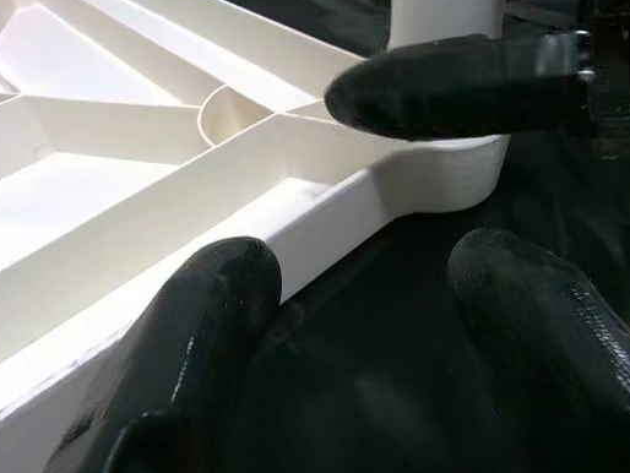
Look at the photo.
Can you tell how far the surface at (336, 389) is from the camera? No need to be exact. Write numbers in words.
Answer:
sixteen centimetres
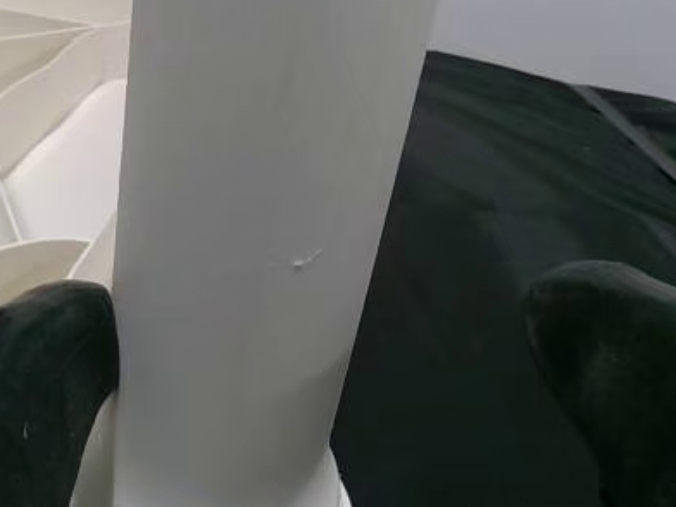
Can you tell how far the surface at (300, 68) is from the camera? No need to be exact. Write numbers in words.
Answer:
seven centimetres
